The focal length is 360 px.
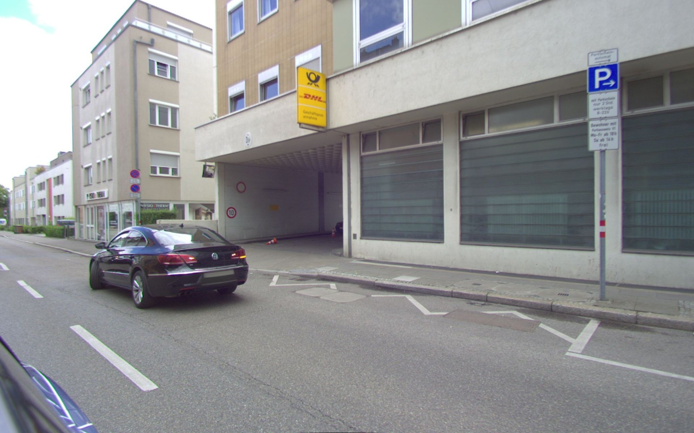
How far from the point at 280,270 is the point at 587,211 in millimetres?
7732

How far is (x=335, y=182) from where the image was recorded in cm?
2414

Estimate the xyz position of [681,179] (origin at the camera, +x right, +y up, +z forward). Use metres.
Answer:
(6.24, 0.65, 6.62)

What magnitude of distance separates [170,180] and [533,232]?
19.2 m

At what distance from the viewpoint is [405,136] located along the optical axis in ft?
34.5

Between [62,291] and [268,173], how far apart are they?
42.7ft

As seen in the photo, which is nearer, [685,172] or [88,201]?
[685,172]

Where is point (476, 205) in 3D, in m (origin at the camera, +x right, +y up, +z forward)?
(3.45, 0.26, 9.23)

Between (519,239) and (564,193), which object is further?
(519,239)

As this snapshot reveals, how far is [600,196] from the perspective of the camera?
738cm

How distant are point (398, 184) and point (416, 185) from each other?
2.07 ft

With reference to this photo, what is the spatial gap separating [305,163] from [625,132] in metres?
14.4

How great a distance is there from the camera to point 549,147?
26.4 feet

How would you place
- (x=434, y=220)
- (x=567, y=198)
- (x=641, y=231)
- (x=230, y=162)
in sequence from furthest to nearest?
(x=230, y=162) → (x=434, y=220) → (x=567, y=198) → (x=641, y=231)

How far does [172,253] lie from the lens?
5.82m

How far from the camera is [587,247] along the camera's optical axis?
7612 mm

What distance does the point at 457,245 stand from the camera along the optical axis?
31.0 feet

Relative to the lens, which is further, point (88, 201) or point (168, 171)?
point (88, 201)

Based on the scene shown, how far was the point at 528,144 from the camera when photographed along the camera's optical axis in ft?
27.3

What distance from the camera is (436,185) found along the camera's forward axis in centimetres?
996

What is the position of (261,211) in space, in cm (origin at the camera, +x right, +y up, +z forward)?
(-438, 20, 1979)

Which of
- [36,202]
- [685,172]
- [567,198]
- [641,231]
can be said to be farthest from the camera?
[36,202]

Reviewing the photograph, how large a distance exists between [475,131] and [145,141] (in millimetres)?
17958
